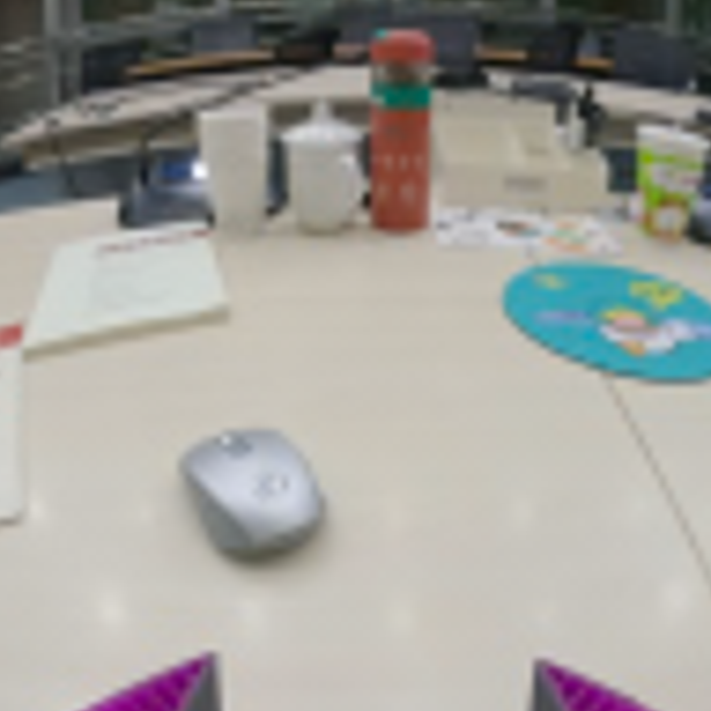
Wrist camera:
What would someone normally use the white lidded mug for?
Drinking hot drinks
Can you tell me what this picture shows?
A pale desk with a computer mouse, booklets, cups, a bottle and a round mat on it, in what looks like an office, with purple gripper tips at the bottom edge.
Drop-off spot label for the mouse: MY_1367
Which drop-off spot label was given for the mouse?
The drop-off spot label for the mouse is MY_1367.
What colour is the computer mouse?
Silver grey
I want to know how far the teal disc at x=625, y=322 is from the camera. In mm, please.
About 524 mm
